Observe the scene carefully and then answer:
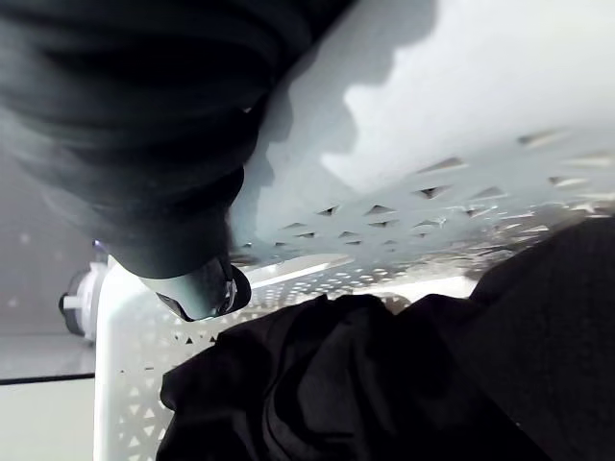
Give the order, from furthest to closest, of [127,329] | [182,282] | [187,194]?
[127,329] > [182,282] > [187,194]

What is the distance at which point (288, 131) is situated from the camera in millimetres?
64

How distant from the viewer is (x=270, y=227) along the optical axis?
3.30 inches

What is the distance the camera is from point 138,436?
18.0 centimetres

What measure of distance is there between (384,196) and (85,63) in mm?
59

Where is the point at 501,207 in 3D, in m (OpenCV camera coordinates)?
(0.056, -0.009, 0.081)

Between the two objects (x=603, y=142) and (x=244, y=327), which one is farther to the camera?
(x=244, y=327)

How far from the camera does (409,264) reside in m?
0.15

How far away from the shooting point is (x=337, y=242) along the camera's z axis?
0.318 feet

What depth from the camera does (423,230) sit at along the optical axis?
0.315 feet

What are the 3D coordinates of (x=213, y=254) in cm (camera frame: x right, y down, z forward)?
(-2.4, 0.4, 8.0)

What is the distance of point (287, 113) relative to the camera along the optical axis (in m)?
0.06

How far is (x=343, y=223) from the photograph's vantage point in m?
0.08

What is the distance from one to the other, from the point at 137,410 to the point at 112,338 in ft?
0.16

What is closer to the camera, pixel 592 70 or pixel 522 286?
pixel 592 70

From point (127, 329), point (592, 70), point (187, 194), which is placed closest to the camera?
point (592, 70)

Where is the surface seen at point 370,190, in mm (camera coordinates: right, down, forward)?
(16, -12, 66)

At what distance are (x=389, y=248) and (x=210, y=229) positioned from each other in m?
0.07

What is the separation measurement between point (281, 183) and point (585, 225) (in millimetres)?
88

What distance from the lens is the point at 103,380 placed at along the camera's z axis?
17.7 centimetres

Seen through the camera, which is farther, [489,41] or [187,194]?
[187,194]

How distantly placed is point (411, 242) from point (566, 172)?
0.05 metres

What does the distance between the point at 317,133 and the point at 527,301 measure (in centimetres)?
8.4
